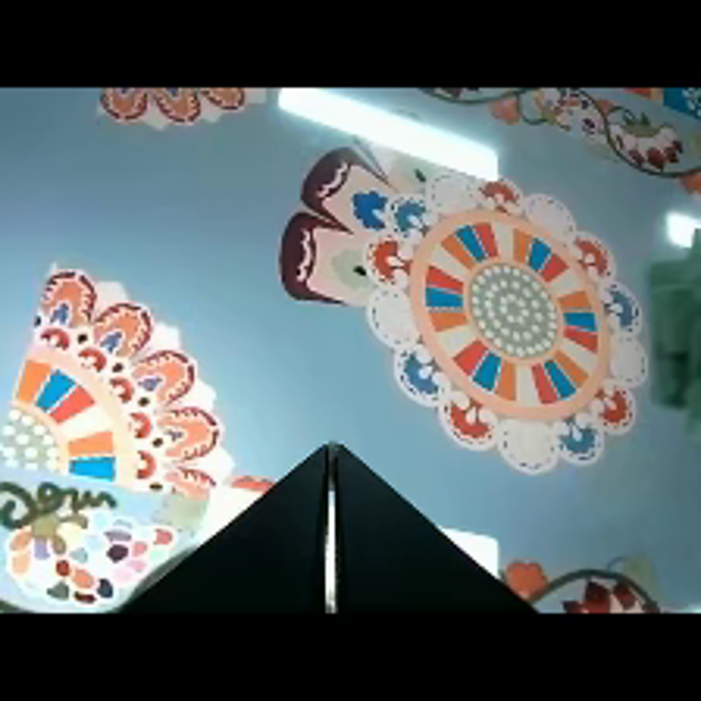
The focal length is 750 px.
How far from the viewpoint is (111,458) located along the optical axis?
52.6 centimetres

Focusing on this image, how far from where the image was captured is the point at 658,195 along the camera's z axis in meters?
0.836

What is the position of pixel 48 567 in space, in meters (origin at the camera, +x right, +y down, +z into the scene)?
(-0.180, 0.133, 0.486)

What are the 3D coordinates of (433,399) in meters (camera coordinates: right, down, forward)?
(0.090, 0.031, 0.635)

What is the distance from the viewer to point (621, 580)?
0.628m

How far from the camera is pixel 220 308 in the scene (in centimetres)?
60.0

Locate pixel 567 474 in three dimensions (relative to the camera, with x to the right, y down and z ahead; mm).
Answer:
(209, 97, 652)

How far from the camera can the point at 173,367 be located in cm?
56.8

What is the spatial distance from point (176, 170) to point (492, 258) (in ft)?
0.995

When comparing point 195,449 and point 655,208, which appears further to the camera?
point 655,208

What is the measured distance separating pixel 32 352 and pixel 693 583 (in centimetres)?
57.6

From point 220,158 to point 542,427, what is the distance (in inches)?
14.50

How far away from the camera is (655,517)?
2.185 feet

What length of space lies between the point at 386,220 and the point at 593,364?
23.8cm

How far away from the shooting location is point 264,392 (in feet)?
1.918

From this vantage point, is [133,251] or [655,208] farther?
[655,208]

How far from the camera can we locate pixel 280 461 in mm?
567

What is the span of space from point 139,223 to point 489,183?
13.98 inches

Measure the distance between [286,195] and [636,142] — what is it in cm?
44.8

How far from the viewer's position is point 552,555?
2.018ft
